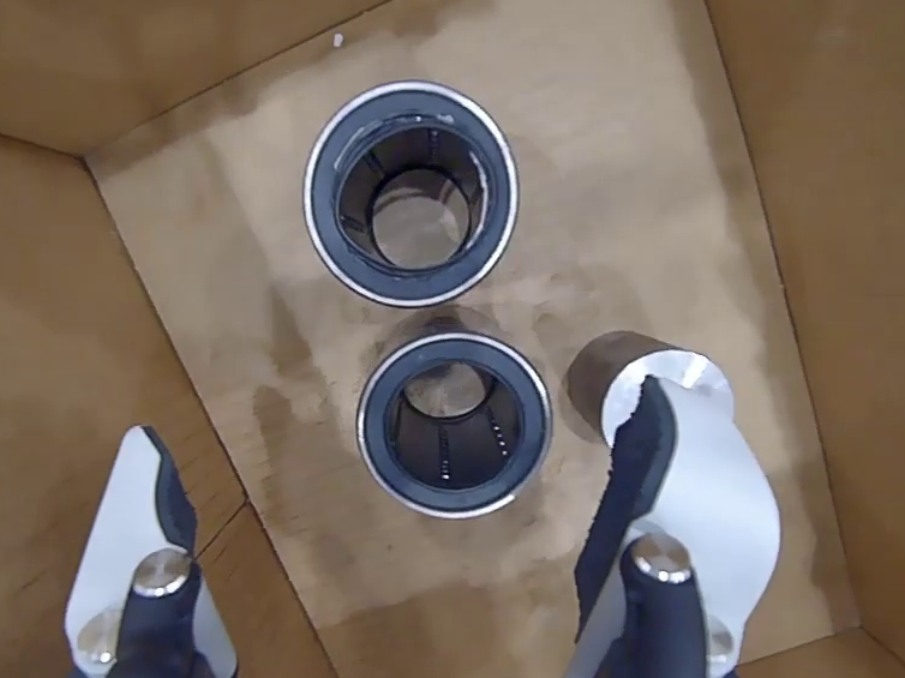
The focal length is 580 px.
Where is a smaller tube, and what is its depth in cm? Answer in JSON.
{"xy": [455, 424], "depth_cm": 20.5}
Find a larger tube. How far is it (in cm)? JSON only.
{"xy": [409, 193], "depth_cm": 19.5}
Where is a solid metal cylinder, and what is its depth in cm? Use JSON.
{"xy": [599, 381], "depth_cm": 17.4}
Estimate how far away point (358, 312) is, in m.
0.209
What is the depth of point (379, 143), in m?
0.134
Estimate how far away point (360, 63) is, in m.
0.187
